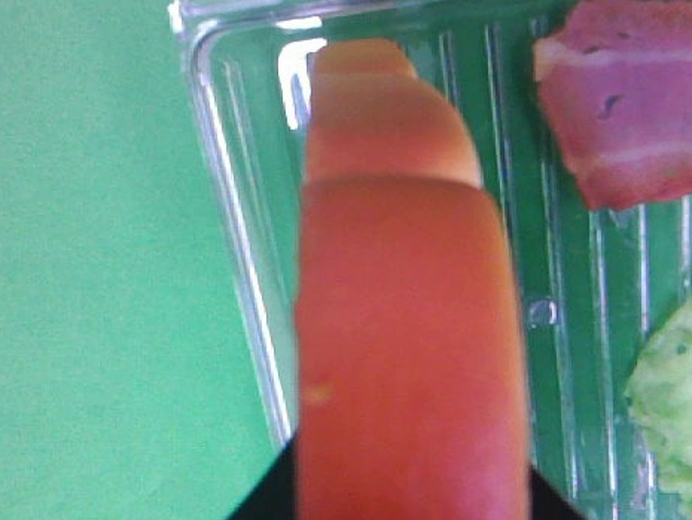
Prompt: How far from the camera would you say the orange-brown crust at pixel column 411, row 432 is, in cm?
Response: 6.1 cm.

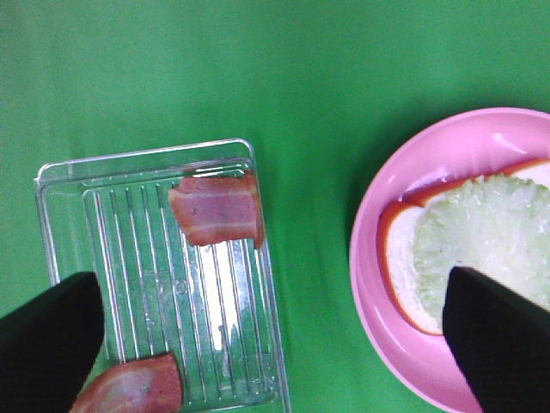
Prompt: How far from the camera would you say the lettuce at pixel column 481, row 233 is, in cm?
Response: 28.7 cm.

